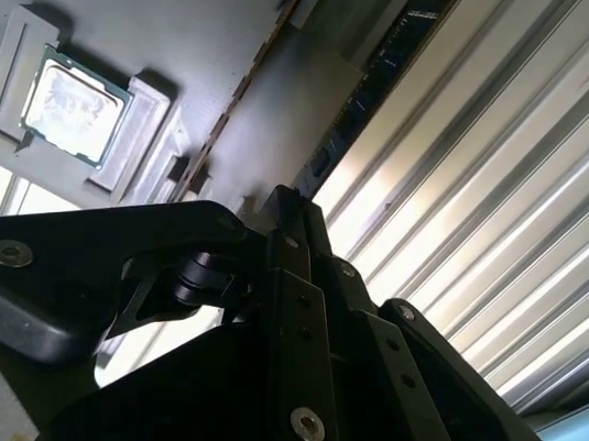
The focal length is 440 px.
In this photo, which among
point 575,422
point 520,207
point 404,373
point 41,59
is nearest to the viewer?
point 404,373

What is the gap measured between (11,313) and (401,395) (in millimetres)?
64

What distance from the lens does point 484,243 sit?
22.8cm

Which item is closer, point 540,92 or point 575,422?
point 540,92

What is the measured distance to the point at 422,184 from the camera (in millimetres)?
212

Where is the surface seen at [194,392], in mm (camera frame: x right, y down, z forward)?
(-16, 28, 69)

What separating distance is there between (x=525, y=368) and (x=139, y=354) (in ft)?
0.77

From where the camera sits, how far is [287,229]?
0.411ft

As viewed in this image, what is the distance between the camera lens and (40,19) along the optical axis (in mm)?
158

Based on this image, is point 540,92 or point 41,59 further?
point 540,92

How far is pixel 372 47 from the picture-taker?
17.8cm

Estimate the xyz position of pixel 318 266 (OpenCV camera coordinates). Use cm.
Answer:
(0.6, 1.3, 11.9)

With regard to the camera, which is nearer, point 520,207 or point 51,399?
point 51,399

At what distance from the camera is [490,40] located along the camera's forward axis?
185 millimetres

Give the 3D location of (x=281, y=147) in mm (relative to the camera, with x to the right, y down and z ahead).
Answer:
(-6, -32, 193)

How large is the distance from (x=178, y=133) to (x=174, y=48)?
0.112 ft

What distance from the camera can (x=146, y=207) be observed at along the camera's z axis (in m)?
0.10

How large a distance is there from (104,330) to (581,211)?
0.762 ft

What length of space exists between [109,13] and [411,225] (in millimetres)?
165

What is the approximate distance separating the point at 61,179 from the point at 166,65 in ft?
0.24

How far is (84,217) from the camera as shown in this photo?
0.09m

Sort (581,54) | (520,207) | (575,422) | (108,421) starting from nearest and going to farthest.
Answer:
1. (108,421)
2. (581,54)
3. (520,207)
4. (575,422)

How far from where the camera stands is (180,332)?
25.0cm
